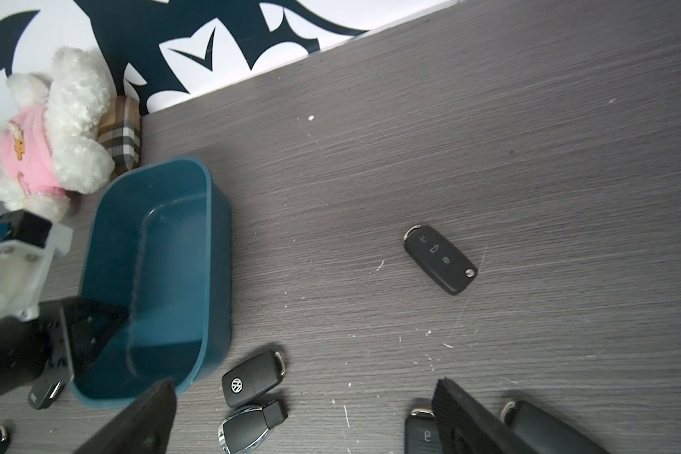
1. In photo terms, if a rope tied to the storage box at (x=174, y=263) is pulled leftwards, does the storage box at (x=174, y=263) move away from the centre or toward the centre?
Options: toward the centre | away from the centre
away from the centre
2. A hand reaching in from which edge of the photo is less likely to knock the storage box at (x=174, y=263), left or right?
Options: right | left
right
